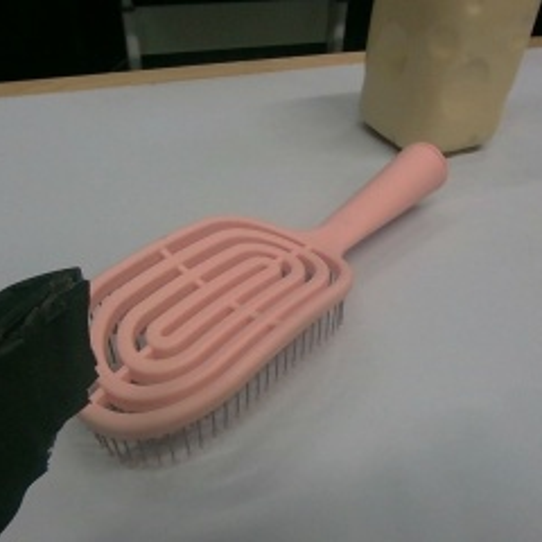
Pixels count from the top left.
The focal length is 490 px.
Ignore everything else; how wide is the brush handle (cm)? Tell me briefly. Around 2.2cm across.
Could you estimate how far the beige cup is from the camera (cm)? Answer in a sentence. It's 28.6cm away.
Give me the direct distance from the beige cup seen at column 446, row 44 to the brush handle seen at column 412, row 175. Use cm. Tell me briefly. Around 9.1cm.
